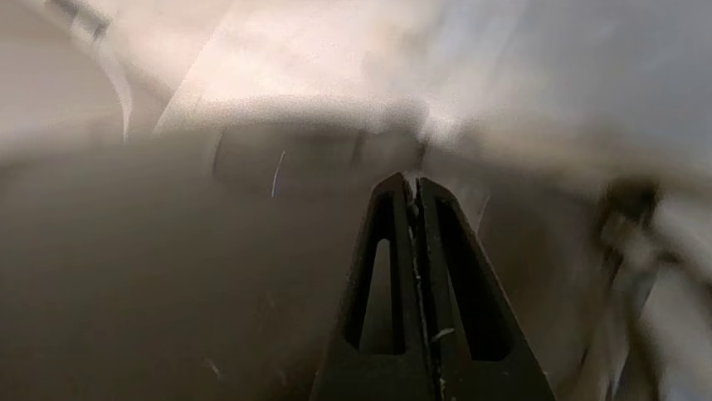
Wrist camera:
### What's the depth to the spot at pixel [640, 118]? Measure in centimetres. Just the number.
32.7

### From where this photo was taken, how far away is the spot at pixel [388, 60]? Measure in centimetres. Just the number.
45.8

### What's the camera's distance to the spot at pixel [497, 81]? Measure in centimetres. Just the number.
39.0

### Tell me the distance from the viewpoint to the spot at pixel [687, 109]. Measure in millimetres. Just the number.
296

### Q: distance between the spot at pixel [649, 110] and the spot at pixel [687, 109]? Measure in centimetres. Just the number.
2.3

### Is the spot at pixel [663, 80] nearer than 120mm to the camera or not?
No.

